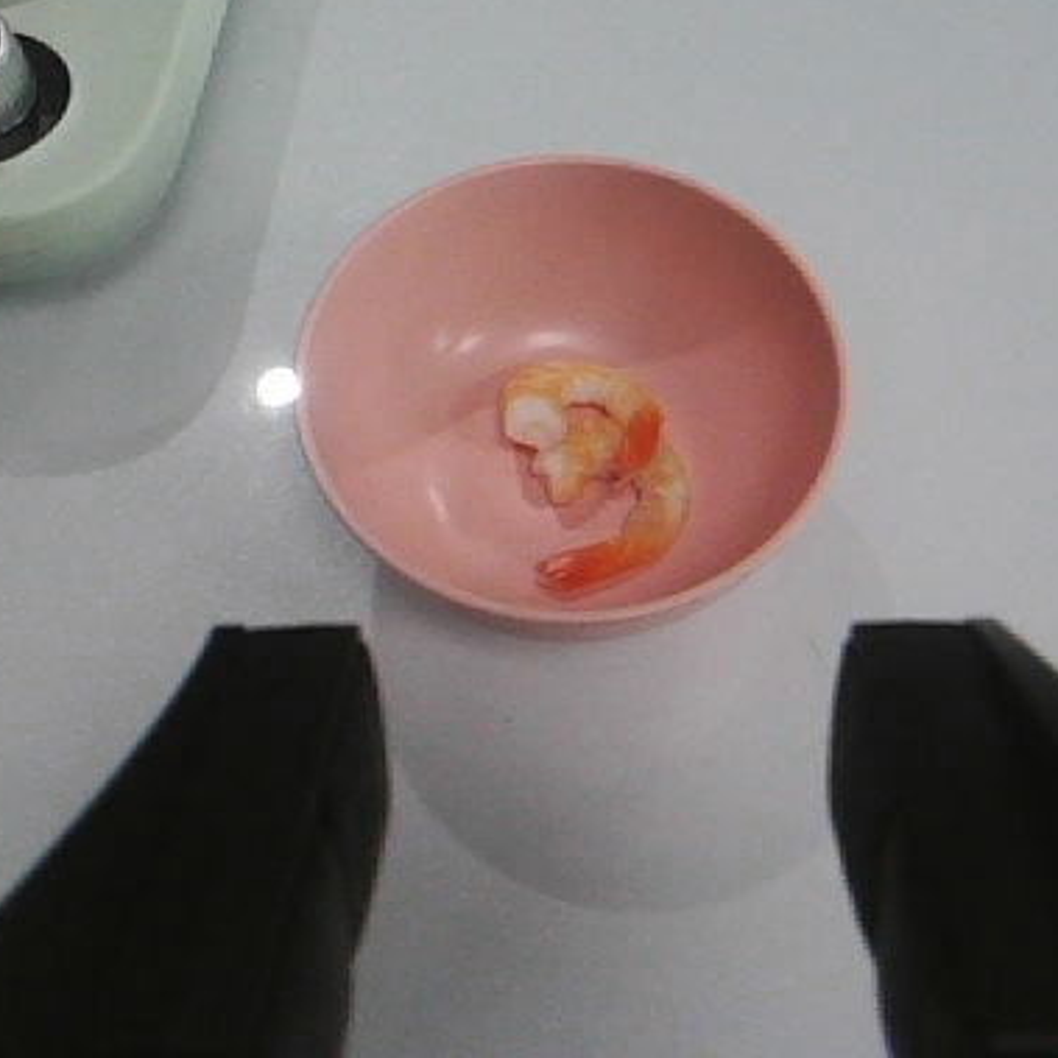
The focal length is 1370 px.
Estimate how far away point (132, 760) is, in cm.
9.5
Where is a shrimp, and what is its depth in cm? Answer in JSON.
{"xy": [654, 520], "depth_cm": 35.6}
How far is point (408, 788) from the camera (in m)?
0.336
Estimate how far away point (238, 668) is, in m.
0.106
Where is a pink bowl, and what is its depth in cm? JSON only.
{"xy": [512, 263], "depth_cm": 37.9}
